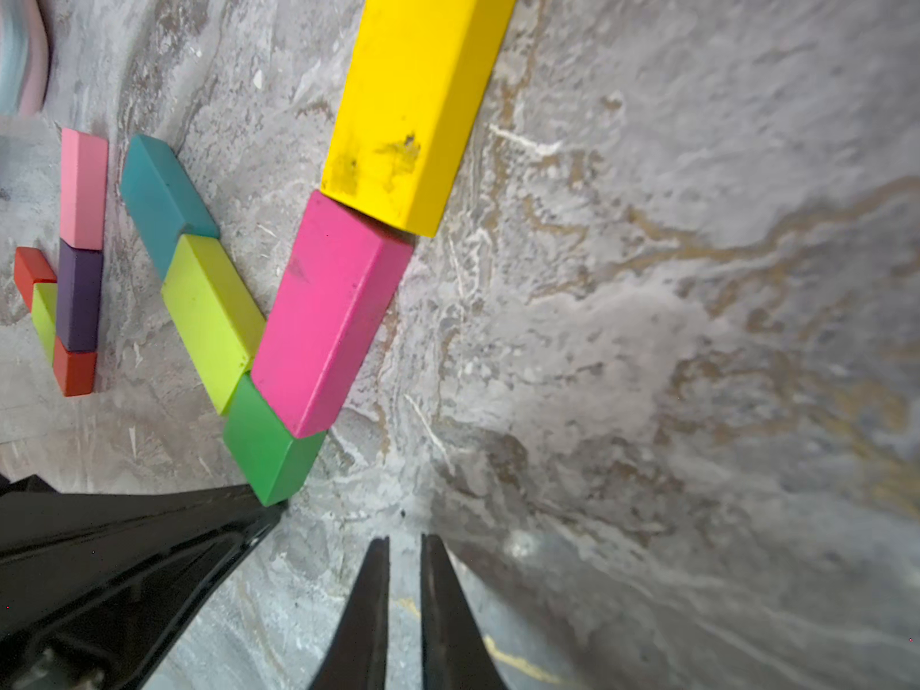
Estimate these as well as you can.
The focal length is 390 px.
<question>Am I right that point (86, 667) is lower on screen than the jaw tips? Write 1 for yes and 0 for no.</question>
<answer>1.</answer>
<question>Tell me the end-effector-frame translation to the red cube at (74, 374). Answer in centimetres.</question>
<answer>The TCP reaches the red cube at (74, 374) after a tool-frame translation of 22.0cm left, 4.3cm down and 15.1cm forward.</answer>
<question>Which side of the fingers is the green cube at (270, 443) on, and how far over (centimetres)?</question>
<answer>4.5cm left, more or less.</answer>
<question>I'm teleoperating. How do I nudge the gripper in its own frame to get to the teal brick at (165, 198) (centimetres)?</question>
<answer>Move 9.8cm left, 6.7cm up and 9.7cm forward.</answer>
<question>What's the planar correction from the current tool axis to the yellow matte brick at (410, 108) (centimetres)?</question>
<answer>You'd move 0.1cm left and 9.2cm up.</answer>
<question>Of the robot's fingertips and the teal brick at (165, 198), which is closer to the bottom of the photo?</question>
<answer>The robot's fingertips are nearer the bottom of the photo than the teal brick at (165, 198).</answer>
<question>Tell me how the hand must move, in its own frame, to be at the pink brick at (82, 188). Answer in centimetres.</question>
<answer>Move the gripper 18.9cm left, 6.2cm up and 16.9cm forward.</answer>
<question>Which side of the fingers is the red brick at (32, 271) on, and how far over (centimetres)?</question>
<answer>28.9cm left, more or less.</answer>
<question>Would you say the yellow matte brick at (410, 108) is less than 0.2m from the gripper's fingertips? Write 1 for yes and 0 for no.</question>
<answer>1</answer>
